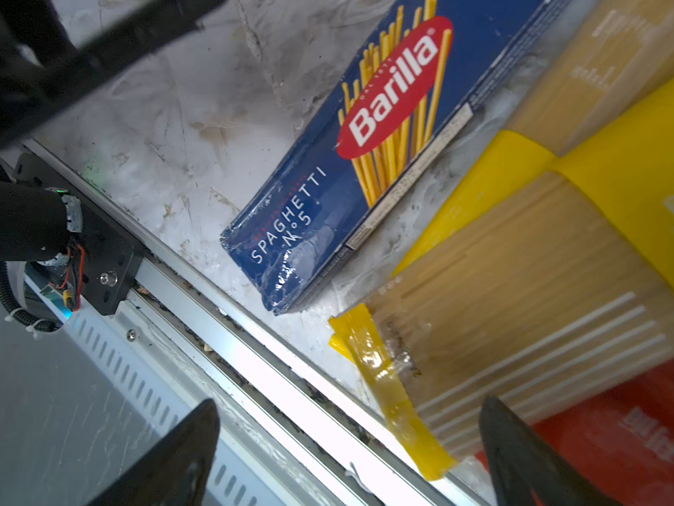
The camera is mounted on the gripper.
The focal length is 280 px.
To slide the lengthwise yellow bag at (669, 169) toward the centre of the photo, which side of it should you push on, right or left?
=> Right.
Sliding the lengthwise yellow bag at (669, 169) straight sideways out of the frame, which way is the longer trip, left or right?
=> Left.
